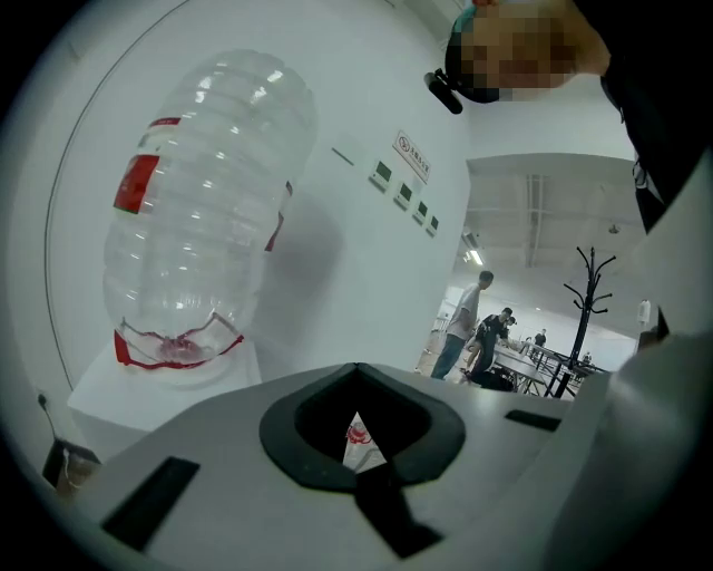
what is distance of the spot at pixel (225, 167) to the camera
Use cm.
13.1cm.

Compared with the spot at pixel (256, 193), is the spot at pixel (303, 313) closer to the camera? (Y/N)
N.

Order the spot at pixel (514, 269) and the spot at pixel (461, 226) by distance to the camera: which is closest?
The spot at pixel (461, 226).

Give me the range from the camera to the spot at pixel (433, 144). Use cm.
69.8cm.

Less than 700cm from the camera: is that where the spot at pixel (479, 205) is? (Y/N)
Y.

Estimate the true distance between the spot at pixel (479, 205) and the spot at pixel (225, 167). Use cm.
446.9cm.

